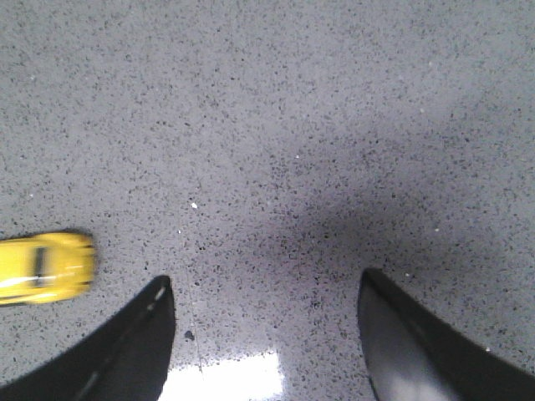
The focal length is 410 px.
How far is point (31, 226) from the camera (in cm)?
30.5
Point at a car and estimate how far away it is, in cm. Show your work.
Position in the image: (48, 266)
Edges: (44, 233), (48, 302)
Size in the image = √((48 - 44)² + (302 - 233)²) = 69 px
Actual size ≈ 4.4 cm
Distance from the camera = focal length × actual size / size in the image = 410 × 4.4 / 69 = 26.1 cm
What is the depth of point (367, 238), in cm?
28.7
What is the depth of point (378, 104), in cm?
30.7
